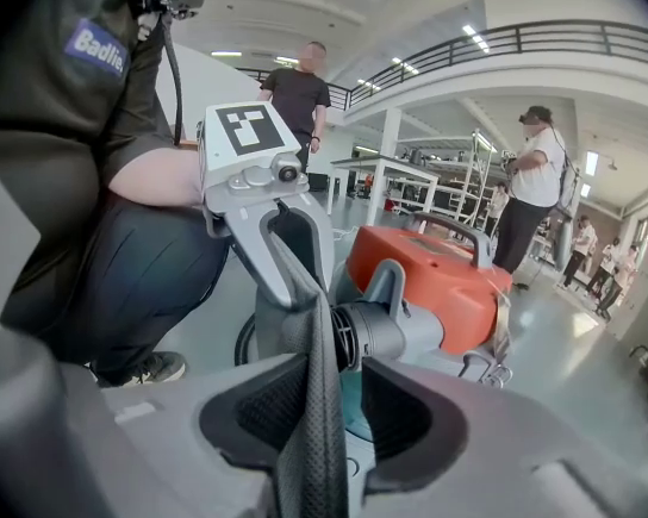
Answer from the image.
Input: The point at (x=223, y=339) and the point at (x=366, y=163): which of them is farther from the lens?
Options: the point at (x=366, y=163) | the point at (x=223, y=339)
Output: the point at (x=366, y=163)
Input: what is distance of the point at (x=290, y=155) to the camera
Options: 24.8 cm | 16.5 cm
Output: 16.5 cm
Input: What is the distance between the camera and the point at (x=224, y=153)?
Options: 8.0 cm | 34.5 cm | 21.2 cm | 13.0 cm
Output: 13.0 cm
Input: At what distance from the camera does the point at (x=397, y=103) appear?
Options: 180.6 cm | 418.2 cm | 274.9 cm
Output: 274.9 cm
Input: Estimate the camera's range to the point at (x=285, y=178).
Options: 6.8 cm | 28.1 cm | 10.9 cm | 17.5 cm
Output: 17.5 cm
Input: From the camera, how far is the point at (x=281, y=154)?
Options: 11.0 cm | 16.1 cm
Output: 16.1 cm
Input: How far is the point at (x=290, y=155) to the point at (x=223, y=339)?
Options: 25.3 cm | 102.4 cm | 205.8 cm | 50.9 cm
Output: 50.9 cm
